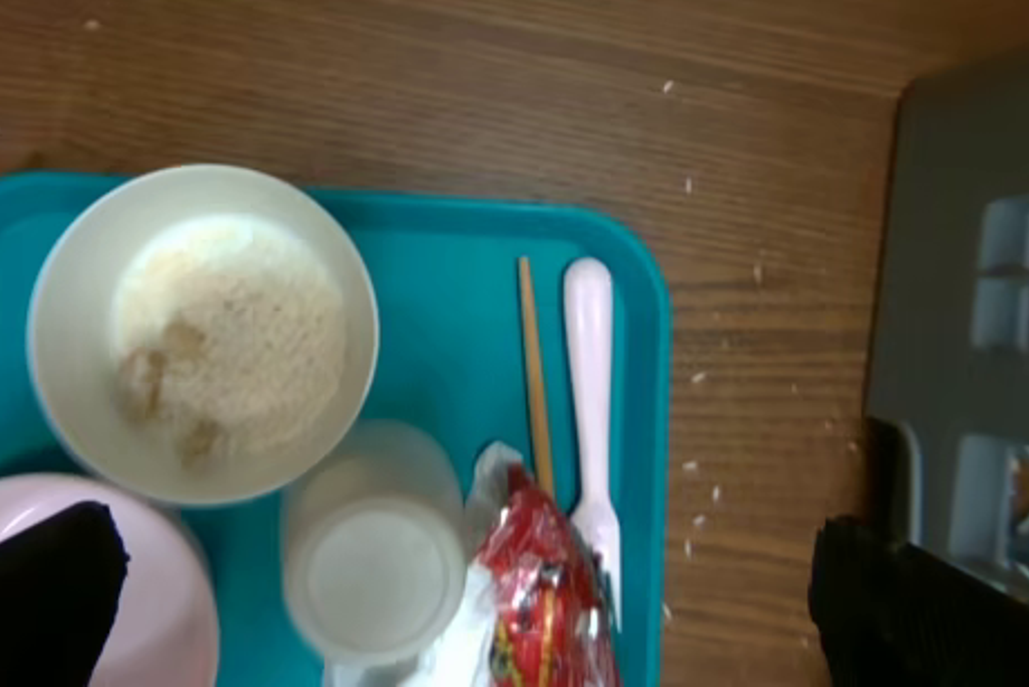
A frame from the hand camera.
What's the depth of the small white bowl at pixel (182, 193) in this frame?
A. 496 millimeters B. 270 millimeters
B
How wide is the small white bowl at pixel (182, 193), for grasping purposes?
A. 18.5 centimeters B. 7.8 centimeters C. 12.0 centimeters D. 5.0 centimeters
C
